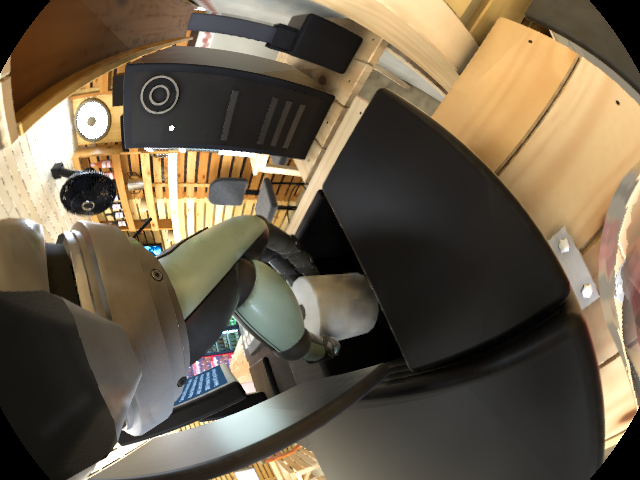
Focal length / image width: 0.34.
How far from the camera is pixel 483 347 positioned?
2.79 inches

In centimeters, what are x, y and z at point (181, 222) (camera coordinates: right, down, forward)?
(-166.3, -21.0, 224.2)

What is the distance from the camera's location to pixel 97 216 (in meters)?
1.419

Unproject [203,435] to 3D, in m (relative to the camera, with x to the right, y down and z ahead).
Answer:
(-0.069, 0.116, 0.078)

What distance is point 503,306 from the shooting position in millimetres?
64

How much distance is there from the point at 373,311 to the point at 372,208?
0.293ft

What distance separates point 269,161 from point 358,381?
88.18 inches

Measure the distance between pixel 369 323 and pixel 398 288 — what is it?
71mm

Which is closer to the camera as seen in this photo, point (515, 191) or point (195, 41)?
point (515, 191)

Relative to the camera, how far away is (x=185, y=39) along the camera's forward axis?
0.622 meters

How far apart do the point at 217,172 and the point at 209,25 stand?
195.0cm

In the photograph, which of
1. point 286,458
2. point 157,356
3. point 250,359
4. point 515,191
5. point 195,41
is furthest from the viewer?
point 286,458

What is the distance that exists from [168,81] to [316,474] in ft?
18.908

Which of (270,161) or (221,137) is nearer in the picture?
(221,137)

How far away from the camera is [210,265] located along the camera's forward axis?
68 millimetres

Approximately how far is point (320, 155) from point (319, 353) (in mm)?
438

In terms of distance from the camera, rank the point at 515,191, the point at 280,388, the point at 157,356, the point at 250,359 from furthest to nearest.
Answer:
the point at 250,359 → the point at 280,388 → the point at 515,191 → the point at 157,356

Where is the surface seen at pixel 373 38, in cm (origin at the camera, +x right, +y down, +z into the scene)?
(10.3, -39.0, 28.3)

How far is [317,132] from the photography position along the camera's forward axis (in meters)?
0.460

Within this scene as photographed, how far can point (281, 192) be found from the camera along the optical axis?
2.499 metres

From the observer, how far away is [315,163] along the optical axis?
0.485 m

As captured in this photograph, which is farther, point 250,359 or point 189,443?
point 250,359

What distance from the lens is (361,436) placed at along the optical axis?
0.370 feet
